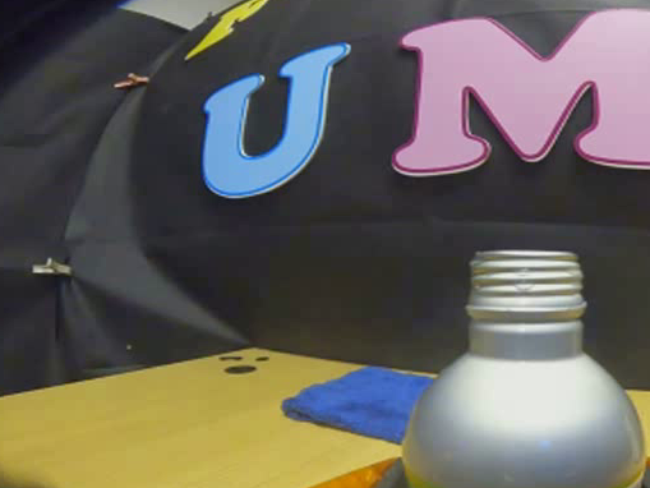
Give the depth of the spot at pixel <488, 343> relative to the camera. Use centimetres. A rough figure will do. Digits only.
9

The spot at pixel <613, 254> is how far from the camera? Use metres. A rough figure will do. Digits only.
0.38

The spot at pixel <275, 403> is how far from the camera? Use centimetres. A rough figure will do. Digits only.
39

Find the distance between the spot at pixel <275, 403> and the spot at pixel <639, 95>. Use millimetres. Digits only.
543

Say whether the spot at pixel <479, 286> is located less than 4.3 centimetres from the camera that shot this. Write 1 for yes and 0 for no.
0

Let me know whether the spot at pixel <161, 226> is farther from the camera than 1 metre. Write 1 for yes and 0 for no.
0

